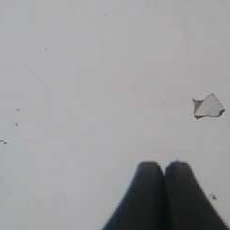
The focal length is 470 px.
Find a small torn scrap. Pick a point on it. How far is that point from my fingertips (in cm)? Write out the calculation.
Where the fingertips would meet: pixel (163, 196), depth ≈ 12.0 cm
Small torn scrap: pixel (208, 106), depth ≈ 31.9 cm
Forward = object depth - fingertip depth = 31.9 - 12.0 = 19.9 cm
Right of the fingertips ≈ 3.3 cm
Down from the fingertips ≈ -0.7 cm
Distance = √(forward² + right² + down²) = √(19.9² + 3.3² + (-0.7)²) = 20.2 cm
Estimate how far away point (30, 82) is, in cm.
35.6
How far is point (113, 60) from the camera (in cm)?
36.5
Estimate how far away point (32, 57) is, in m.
0.377
